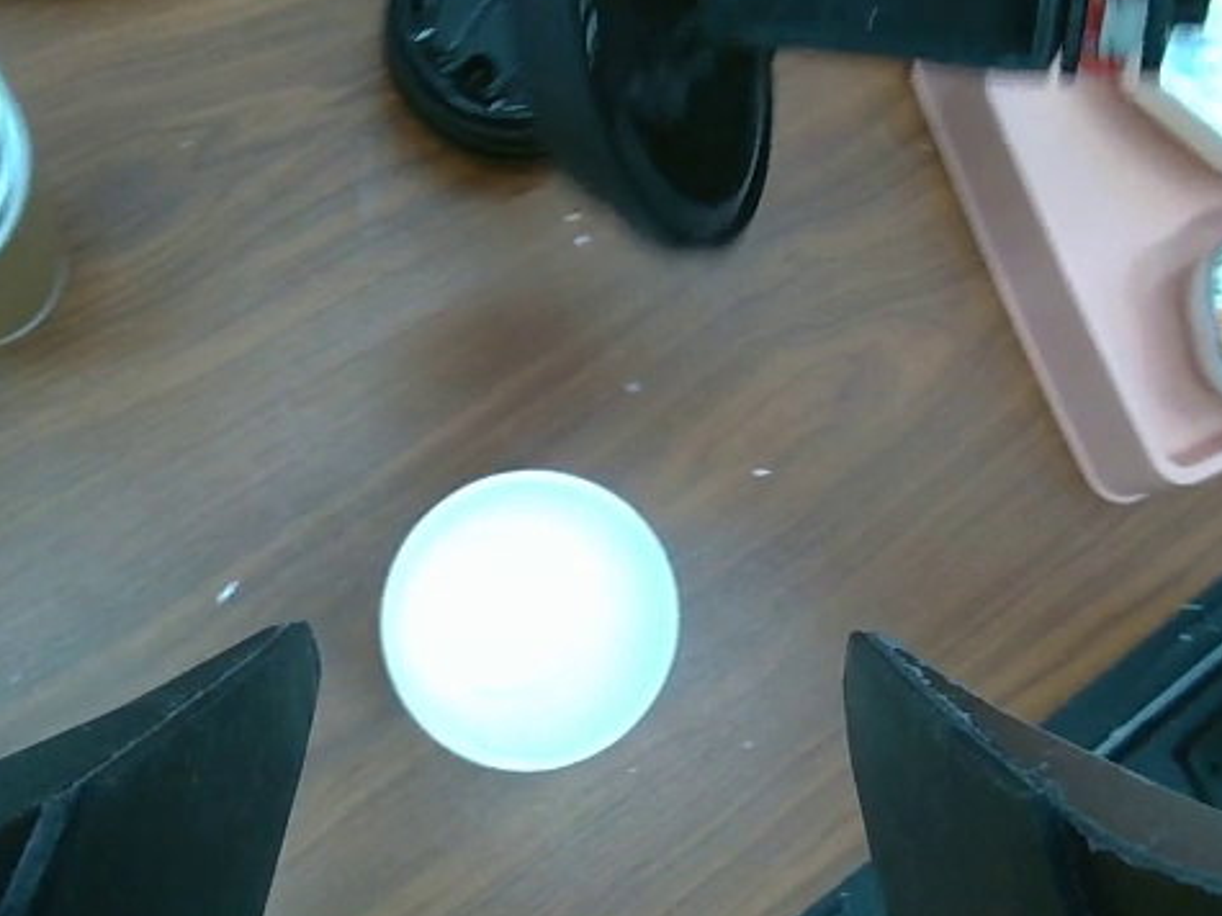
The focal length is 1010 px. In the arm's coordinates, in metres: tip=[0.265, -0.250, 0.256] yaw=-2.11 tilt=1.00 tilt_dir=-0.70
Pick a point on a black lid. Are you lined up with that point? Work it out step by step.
Black lid: pixel (451, 55)
Going straight down, the gripper lands at: (470, 633)
Gap right in the picture: about -0.007 m
Gap up in the picture: about 0.211 m
Picture right, in the arm's axes = (cos(yaw), sin(yaw)) = (cos(-2.11), sin(-2.11)) = (-0.513, -0.858)
Picture up, in the arm's axes = (-sin(yaw), cos(yaw)) = (0.858, -0.513)
Move = gap right * picture right + gap up * picture up = -0.007 * (-0.513, -0.858) + 0.211 * (0.858, -0.513) = (0.185, -0.102) m
Target = tip + move = (0.265, -0.250) + (0.185, -0.102) = (0.450, -0.352) m
Distance to move = sqrt(0.185^2 + (-0.102)^2) = 0.211 m
Lined up (within 0.02 m)? 0.211 >= 0.02, so no
